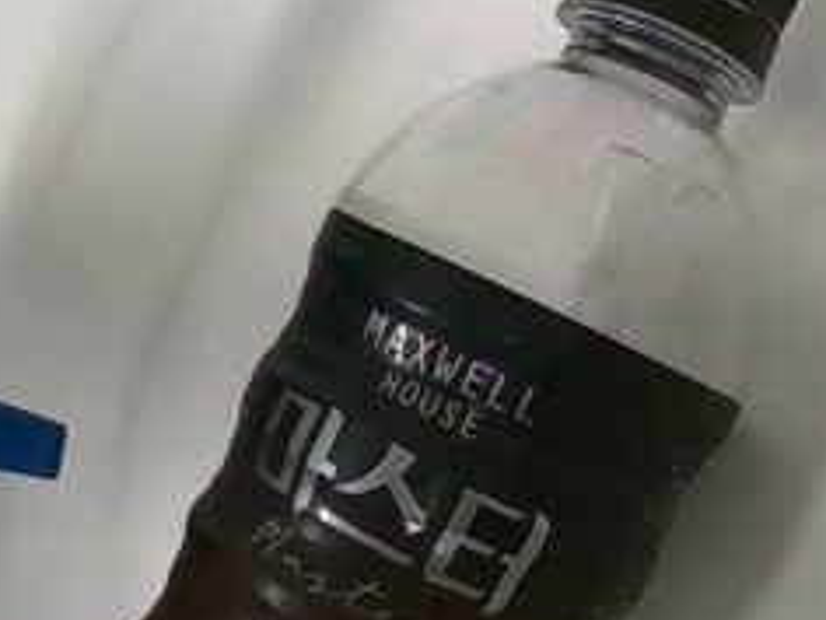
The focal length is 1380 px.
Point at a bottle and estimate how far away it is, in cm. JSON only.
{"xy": [488, 397], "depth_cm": 18.4}
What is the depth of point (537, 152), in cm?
18.9
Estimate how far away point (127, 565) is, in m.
0.371
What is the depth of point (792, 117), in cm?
22.7
